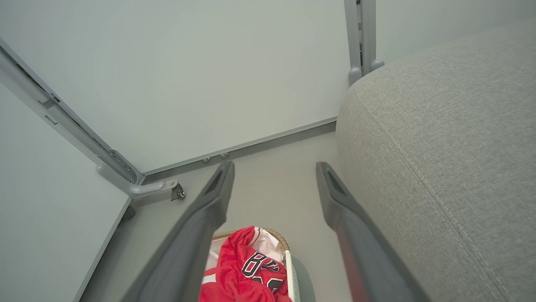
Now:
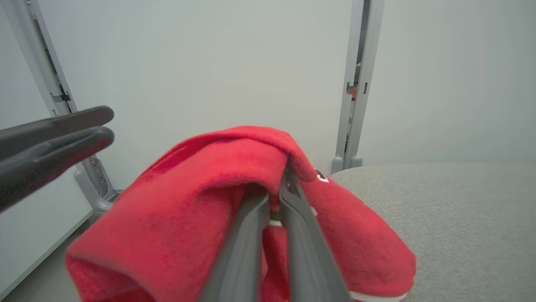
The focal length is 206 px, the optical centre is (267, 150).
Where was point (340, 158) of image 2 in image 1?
[357, 69]
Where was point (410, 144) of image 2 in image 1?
[440, 28]
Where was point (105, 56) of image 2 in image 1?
[67, 41]
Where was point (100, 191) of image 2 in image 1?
[130, 179]
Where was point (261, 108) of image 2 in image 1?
[251, 40]
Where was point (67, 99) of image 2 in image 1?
[56, 101]
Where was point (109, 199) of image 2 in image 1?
[141, 183]
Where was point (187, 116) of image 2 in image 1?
[176, 78]
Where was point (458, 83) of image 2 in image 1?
out of view
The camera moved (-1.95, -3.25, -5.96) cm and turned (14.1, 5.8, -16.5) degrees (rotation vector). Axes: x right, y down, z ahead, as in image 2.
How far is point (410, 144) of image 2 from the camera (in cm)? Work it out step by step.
In image 1: (440, 28)
Lens distortion: too large to triangulate
Estimated depth ~ 71.9 cm
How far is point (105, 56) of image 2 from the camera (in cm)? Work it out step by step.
In image 1: (67, 41)
Lens distortion: too large to triangulate
Estimated depth ~ 63.9 cm
